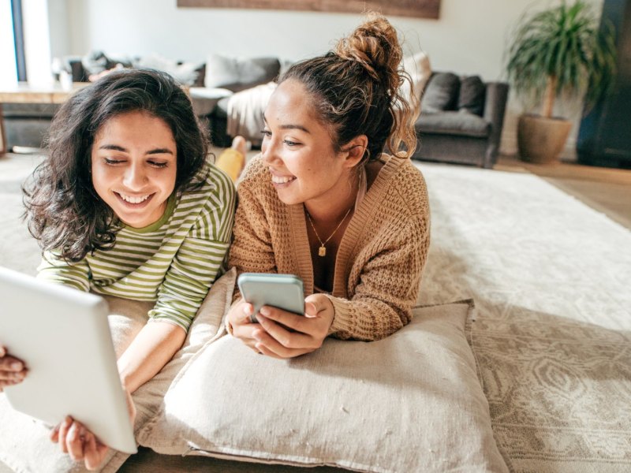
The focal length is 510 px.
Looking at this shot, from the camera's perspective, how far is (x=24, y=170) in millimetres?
3408

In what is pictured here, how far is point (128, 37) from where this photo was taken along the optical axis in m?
5.46

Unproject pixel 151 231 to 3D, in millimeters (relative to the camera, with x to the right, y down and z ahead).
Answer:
(-394, -12, 1219)

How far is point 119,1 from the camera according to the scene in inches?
212

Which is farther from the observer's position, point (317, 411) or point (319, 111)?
point (319, 111)

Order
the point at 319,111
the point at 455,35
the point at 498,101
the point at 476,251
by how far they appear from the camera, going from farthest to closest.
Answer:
the point at 455,35 > the point at 498,101 > the point at 476,251 > the point at 319,111

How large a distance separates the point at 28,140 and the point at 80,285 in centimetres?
347

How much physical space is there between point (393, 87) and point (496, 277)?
3.57 ft

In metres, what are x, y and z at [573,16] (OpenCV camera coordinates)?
(2.34, -2.00, 4.62)

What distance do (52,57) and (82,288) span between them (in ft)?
16.6

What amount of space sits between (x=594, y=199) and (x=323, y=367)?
3.27 m

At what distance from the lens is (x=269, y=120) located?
1.16m

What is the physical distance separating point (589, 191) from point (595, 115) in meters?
1.61

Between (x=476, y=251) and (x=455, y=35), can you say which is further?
(x=455, y=35)

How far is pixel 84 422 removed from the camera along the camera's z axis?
30.1 inches

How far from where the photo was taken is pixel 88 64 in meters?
4.64

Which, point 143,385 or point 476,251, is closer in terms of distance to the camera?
point 143,385

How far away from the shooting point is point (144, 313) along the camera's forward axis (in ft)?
4.11

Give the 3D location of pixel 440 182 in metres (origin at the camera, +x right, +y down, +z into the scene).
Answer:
(0.91, -0.39, 3.70)

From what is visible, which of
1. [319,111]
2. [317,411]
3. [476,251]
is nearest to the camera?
[317,411]

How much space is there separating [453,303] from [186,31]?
4.97m

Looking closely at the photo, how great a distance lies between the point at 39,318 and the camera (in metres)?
0.66

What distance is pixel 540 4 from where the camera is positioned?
5.14m
